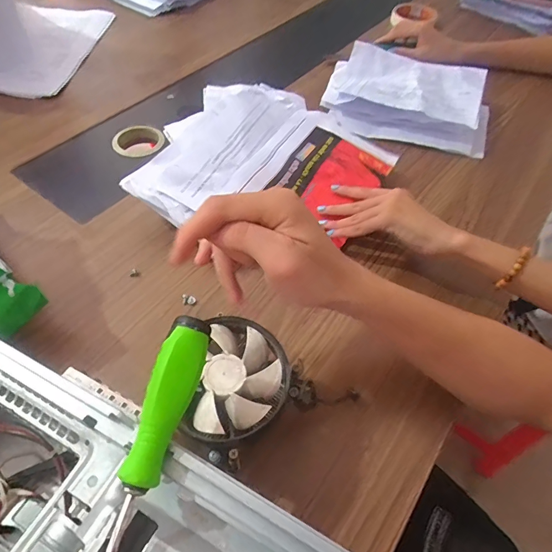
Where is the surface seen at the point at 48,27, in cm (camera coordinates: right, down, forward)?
(-43.7, -47.8, 76.2)

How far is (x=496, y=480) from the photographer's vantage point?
1.02m

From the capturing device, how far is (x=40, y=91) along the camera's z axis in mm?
623

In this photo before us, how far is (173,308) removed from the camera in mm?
395

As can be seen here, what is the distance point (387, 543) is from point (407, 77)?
2.128 feet

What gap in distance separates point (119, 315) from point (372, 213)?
27.8cm

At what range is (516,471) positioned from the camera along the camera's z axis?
1000 millimetres

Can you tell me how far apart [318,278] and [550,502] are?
1.14m

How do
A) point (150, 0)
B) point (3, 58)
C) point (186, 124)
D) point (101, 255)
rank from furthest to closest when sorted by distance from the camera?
point (150, 0)
point (3, 58)
point (186, 124)
point (101, 255)

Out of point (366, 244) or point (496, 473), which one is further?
point (496, 473)

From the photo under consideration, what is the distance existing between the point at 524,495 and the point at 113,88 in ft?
4.24

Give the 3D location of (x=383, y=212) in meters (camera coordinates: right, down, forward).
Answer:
(0.111, -0.065, 0.409)

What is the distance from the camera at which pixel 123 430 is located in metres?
0.24

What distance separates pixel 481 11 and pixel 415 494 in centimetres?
130.6

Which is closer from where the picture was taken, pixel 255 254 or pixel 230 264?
pixel 255 254

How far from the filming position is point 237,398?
279 millimetres

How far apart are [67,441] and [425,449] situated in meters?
0.28

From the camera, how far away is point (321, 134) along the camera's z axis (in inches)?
20.58

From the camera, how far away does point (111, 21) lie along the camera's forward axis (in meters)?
0.81

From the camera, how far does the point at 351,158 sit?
0.50 meters

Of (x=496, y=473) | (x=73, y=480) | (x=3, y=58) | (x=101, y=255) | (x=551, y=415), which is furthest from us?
(x=496, y=473)

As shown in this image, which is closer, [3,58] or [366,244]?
[366,244]

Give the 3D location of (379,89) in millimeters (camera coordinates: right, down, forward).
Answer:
(157, -281, 598)
